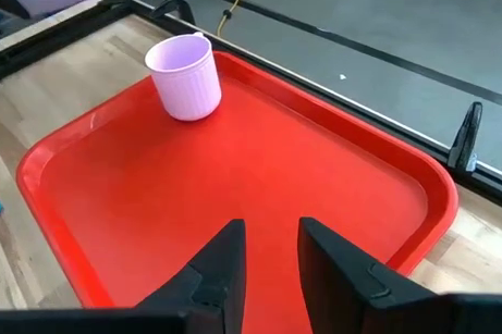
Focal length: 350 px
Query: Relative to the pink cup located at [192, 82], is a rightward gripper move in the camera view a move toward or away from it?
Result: Away from
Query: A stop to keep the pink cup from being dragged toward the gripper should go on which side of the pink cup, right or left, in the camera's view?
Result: Right
